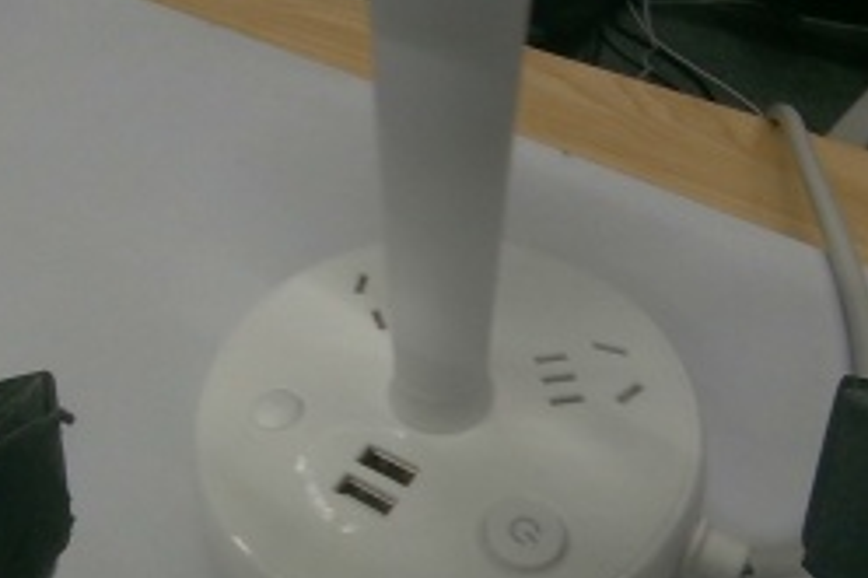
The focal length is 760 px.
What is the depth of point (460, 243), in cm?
13.3
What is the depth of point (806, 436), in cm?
19.8
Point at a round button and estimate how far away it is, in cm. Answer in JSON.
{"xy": [523, 534], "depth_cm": 15.2}
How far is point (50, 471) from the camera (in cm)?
8.1
